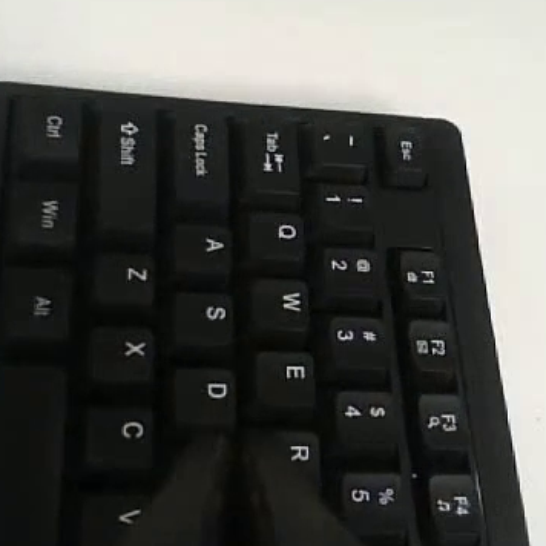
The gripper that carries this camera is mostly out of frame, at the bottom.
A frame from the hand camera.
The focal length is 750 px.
find the forward offset of the keyboard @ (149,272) from the fingertips along the tool axis
Tell me briefly.
The keyboard is 7.2 cm ahead.
the move, not forward, that aims the claw at the keyboard? Answer in a sentence.
Move the gripper 1.9 cm to the left and 2.0 cm up.
